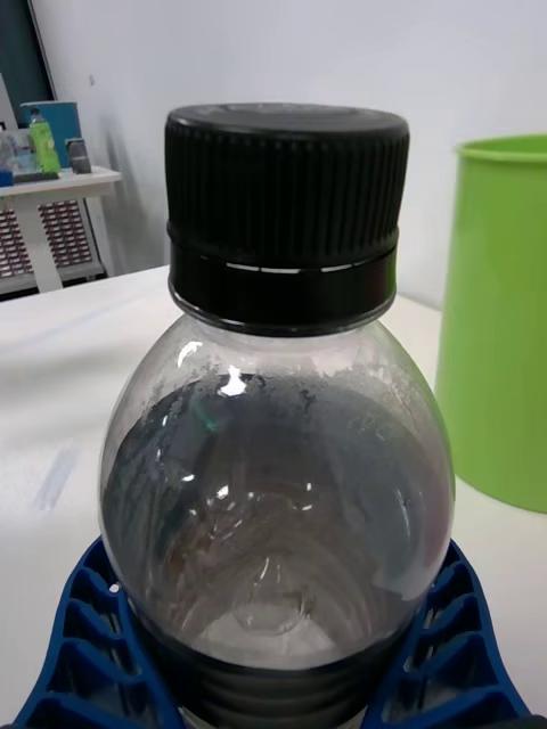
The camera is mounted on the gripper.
<question>Between the spot at <83, 227> and the spot at <58, 562>, what's closest to the camera? Reply in plain English.</question>
<answer>Between the spot at <83, 227> and the spot at <58, 562>, the one more in the foreground is the spot at <58, 562>.</answer>
<question>Estimate, in the real 3D scene, the distance from the spot at <92, 130> to the spot at <203, 8>. Use millimetres. No need to be exact. Reply in plain English.</question>
<answer>The actual distance between the spot at <92, 130> and the spot at <203, 8> is close to 1455 mm.</answer>
<question>Determine the additional camera distance of the spot at <92, 130> over the spot at <30, 537>. Use millimetres. No need to be exact. Reply in plain English.</question>
<answer>The spot at <92, 130> is farther from the camera than the spot at <30, 537> by 1798 mm.</answer>
<question>From the camera, how far is the spot at <203, 8>? Use millimetres. No need to be exact. Reply in plain English.</question>
<answer>The spot at <203, 8> appears at a camera distance of 899 mm.</answer>
